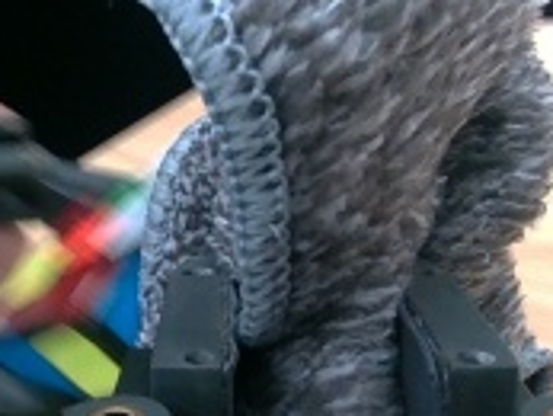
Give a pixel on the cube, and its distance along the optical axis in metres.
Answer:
[68,312], 0.142 metres

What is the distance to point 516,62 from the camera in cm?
9.6

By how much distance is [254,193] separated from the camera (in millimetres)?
79

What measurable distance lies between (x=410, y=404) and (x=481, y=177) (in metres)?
0.035

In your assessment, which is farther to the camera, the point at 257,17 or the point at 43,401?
the point at 43,401

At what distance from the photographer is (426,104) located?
8.6 cm

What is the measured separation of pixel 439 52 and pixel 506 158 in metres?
0.023

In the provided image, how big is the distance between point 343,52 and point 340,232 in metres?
0.021

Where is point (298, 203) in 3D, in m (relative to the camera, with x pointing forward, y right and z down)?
(0.082, 0.003, 0.000)

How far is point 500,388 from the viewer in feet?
0.237

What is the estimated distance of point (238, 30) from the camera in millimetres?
74

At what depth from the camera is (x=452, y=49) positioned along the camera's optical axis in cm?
8.5

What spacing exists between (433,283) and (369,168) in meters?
0.019

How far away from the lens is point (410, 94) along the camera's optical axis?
3.30 inches

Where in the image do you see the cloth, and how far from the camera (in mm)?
(362,190), 84 mm

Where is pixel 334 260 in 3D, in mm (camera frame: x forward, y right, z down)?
(86, 7, 7)

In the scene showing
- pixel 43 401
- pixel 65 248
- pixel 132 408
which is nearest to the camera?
pixel 132 408

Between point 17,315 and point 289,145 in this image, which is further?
point 17,315

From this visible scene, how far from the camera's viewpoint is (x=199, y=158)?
0.091 m
